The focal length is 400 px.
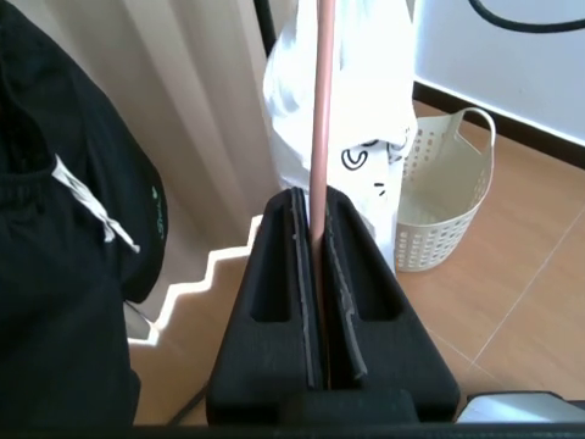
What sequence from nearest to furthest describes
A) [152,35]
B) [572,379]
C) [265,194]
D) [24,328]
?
[24,328] → [152,35] → [572,379] → [265,194]

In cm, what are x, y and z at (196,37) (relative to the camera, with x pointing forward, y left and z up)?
(89.6, 21.9, 41.7)

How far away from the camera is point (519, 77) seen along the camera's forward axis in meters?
1.400

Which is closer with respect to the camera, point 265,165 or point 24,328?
point 24,328

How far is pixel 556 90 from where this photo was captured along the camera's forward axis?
135.4 cm

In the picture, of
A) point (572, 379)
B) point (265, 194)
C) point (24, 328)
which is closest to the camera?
point (24, 328)

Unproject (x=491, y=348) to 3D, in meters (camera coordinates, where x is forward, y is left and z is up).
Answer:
(1.151, -0.570, -0.368)

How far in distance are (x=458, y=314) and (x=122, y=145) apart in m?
1.065

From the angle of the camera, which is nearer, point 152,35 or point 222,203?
point 152,35

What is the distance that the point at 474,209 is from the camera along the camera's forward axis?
103.7 cm

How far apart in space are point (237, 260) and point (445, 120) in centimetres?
82.7

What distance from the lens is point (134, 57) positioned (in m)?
0.818

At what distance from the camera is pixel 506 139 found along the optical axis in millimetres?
1596

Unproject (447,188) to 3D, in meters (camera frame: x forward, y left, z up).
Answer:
(1.322, -0.510, 0.103)

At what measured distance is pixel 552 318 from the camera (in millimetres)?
1172

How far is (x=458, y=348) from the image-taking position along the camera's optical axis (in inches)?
45.84

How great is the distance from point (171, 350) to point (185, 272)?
25.4 centimetres

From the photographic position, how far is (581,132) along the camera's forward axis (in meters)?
1.392

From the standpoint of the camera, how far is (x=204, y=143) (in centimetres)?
107.5

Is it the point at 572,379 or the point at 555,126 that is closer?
the point at 572,379

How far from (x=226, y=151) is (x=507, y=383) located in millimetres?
1014

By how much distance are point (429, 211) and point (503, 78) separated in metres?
0.557

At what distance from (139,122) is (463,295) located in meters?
1.062
